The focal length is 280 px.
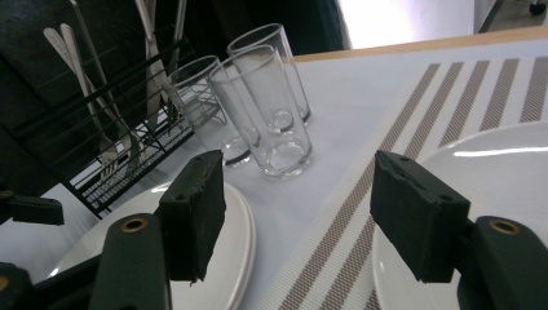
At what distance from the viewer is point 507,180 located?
0.181 meters

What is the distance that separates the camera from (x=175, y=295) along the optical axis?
20.7 centimetres

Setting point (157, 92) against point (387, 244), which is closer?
point (387, 244)

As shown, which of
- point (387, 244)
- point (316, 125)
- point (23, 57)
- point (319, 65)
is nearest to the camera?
point (387, 244)

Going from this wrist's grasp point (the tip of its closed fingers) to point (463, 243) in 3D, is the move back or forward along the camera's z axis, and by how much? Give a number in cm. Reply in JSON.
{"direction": "back", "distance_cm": 4.7}

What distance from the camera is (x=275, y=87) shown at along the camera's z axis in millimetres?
220

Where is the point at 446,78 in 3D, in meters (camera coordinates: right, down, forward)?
(0.182, -0.080, 0.292)

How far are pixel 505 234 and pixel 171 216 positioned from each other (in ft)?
0.254

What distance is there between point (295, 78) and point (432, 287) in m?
0.224

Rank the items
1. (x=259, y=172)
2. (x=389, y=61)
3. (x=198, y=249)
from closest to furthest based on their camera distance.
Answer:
(x=198, y=249) → (x=259, y=172) → (x=389, y=61)

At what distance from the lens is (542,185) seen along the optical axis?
0.561ft

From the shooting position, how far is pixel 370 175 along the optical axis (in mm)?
231

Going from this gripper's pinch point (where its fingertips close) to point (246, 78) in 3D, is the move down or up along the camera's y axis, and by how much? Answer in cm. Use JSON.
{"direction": "up", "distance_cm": 6.3}

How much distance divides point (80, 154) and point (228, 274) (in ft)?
3.728

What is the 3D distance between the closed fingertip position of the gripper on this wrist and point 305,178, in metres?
0.147

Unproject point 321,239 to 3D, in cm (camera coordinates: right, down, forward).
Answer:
(3.5, 6.1, 20.1)

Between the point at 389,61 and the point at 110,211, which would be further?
the point at 389,61

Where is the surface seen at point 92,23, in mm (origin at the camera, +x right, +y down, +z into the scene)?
(-667, -482, 1029)

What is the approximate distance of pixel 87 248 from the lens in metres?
0.274

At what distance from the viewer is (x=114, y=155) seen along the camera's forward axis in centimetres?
34.4

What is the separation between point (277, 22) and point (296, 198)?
1406 millimetres

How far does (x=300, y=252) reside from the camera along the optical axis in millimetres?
200

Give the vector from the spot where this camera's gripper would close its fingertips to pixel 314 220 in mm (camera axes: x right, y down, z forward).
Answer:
(23, 45, 105)

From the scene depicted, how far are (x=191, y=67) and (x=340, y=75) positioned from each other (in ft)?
0.673

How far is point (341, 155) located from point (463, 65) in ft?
0.571

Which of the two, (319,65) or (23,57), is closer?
(319,65)

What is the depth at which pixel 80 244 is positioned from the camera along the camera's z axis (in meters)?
0.275
